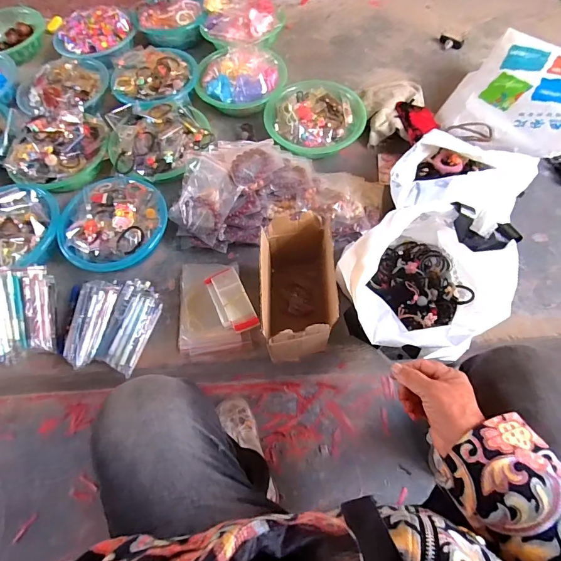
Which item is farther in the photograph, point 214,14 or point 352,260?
point 214,14

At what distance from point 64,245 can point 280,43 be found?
86.2cm

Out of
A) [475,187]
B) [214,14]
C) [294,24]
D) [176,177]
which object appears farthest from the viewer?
[294,24]

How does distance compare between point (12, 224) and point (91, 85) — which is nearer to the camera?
point (12, 224)

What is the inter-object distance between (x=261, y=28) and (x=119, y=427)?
102.9 cm

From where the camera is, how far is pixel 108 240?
748mm

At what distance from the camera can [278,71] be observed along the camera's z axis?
3.133 ft

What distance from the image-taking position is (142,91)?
2.990 feet

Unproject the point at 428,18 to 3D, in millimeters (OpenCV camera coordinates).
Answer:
(452, -801, 1131)

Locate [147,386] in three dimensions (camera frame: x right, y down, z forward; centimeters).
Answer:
(-16.2, 12.9, 45.1)

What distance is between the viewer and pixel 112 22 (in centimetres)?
103.5

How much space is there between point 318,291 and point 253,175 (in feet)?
0.873

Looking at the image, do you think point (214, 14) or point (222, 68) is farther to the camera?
point (214, 14)

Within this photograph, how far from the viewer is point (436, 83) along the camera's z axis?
38.62 inches

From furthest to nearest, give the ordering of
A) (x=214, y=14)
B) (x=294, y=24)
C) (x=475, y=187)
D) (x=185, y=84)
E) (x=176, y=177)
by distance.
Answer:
(x=294, y=24) → (x=214, y=14) → (x=185, y=84) → (x=176, y=177) → (x=475, y=187)

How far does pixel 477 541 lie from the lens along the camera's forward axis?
297mm

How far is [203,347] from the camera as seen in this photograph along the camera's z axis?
71.1cm

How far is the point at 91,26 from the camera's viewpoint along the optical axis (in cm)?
101.8

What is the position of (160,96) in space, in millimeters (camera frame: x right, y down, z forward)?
(-297, -456, 920)

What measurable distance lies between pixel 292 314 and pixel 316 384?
222 millimetres

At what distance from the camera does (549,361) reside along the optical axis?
40.8 centimetres

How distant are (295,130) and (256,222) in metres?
0.251

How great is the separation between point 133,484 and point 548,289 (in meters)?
0.804
